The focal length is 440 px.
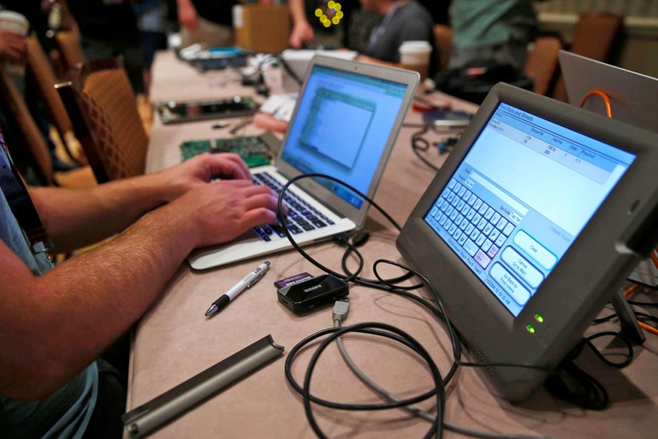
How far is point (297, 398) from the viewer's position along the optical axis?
1.57 ft

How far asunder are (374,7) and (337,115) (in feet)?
8.32

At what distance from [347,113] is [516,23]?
6.12ft

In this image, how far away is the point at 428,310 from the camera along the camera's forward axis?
621 mm

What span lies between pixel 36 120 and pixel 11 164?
8.01 ft

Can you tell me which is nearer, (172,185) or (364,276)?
(364,276)

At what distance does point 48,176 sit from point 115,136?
49 cm

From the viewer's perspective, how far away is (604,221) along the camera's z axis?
0.42m

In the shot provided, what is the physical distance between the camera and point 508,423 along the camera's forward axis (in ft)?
1.48

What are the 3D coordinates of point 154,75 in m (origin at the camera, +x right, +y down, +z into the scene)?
(-0.96, -0.79, 2.42)

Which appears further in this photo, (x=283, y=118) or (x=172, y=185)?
(x=283, y=118)

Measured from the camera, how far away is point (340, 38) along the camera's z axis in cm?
509

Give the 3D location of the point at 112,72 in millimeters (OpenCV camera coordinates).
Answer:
(-710, -483, 1431)

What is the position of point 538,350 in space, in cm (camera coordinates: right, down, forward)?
(21, 13, 44)

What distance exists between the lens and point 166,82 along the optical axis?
2.26 m

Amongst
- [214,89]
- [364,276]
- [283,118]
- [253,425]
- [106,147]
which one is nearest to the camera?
[253,425]

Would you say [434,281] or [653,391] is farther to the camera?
[434,281]

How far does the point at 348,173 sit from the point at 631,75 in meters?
0.47

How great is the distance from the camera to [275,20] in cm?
328

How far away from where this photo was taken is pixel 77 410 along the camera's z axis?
0.69 m

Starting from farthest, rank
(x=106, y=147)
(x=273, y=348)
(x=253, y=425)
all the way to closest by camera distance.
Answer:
(x=106, y=147) > (x=273, y=348) > (x=253, y=425)

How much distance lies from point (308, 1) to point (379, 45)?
2.53 metres

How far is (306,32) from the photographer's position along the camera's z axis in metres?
2.88
